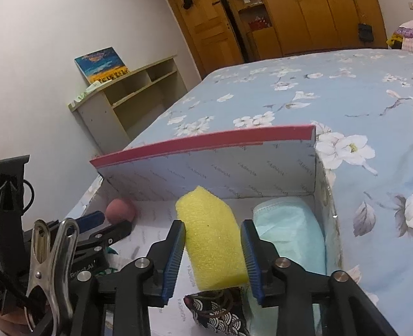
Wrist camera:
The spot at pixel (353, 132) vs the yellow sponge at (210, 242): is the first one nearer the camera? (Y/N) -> N
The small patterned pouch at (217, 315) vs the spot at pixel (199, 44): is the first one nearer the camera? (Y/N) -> Y
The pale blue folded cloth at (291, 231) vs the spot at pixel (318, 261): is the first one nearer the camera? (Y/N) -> N
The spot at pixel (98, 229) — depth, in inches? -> It's 9.2 inches away.
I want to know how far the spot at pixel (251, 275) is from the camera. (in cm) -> 7.9 centimetres from the camera.
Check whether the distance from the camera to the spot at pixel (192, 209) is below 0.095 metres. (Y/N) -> N
